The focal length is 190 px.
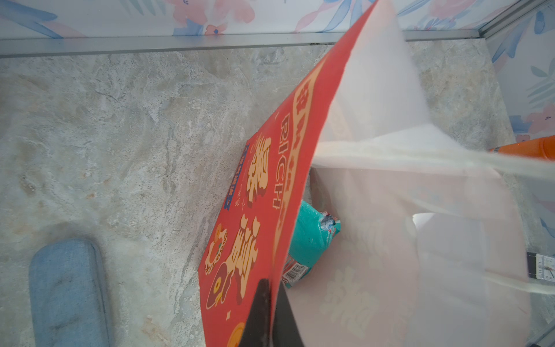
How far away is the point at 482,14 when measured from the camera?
1.656 feet

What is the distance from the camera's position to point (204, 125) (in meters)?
0.324

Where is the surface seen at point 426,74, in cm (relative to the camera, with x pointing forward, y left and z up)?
(46.9, -37.1, 23.3)

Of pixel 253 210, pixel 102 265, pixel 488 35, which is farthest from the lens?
pixel 488 35

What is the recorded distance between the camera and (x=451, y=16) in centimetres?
49.0

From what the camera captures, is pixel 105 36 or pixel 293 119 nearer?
pixel 293 119

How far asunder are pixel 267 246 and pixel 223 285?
7.4cm

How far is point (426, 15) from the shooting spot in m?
0.463

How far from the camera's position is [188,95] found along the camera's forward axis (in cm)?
32.3

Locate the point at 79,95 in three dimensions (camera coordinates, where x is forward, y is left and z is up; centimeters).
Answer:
(28.4, 28.3, 11.3)

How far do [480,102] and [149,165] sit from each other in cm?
77.8

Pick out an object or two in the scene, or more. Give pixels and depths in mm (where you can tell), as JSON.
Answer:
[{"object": "teal packet", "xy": [312, 237], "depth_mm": 244}, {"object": "paper bag", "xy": [255, 210]}]

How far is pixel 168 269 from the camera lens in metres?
0.286

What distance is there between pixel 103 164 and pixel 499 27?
0.970 metres

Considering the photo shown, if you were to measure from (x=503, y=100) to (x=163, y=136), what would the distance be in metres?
0.847

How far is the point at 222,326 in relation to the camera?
0.394ft

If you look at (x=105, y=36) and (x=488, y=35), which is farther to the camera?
(x=488, y=35)

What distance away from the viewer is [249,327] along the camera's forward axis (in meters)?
0.066
